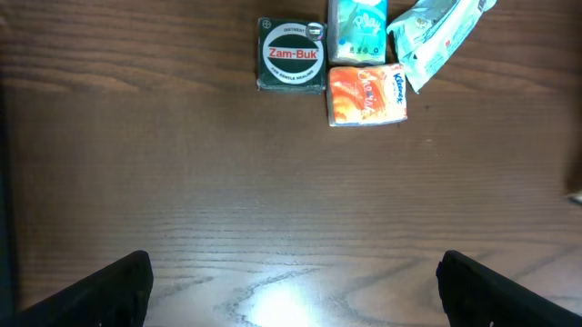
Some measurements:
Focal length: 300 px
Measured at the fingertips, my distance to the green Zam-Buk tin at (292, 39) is 23 cm.
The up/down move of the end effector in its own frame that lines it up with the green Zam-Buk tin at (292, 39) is 6 cm up.
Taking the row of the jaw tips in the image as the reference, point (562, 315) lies below it.
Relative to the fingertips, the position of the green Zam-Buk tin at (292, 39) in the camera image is higher.
